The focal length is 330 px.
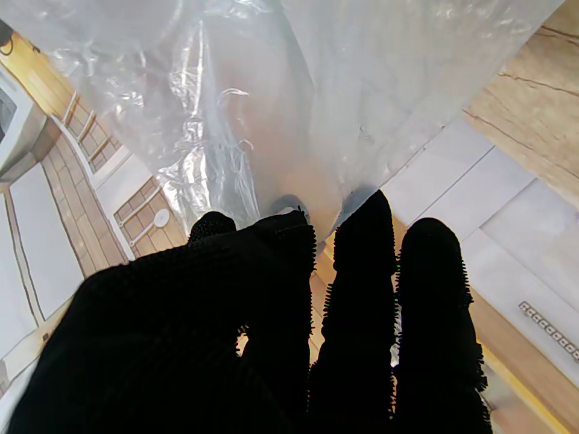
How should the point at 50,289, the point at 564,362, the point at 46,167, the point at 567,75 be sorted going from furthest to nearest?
the point at 46,167, the point at 50,289, the point at 564,362, the point at 567,75

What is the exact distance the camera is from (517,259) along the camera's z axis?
0.340 meters

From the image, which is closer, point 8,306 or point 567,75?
point 567,75

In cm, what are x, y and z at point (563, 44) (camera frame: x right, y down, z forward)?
(13.5, -8.5, 17.2)

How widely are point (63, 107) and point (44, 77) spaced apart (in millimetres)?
84

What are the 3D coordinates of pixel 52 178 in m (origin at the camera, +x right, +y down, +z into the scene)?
(-0.486, -0.080, 0.646)

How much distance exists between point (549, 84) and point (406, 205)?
7.81 inches

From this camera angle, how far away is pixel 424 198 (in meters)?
0.383

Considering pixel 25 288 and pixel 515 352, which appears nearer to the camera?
pixel 515 352

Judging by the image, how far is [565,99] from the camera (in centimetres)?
20.5

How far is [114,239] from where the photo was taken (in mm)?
528

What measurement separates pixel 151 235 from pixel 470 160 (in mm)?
441

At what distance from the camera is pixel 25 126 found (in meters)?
0.702

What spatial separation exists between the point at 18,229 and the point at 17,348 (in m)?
0.238

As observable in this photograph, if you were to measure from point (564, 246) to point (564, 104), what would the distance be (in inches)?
6.98

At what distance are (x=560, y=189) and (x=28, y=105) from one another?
93.0 centimetres

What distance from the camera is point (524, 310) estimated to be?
33.1 cm

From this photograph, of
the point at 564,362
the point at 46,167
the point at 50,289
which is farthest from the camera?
the point at 46,167

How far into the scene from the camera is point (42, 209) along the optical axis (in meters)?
0.626

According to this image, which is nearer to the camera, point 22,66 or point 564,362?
point 564,362

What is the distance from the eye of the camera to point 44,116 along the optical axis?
677mm

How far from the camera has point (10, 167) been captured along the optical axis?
71.4 centimetres

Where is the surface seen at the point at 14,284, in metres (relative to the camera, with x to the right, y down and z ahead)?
(-0.520, 0.127, 0.585)
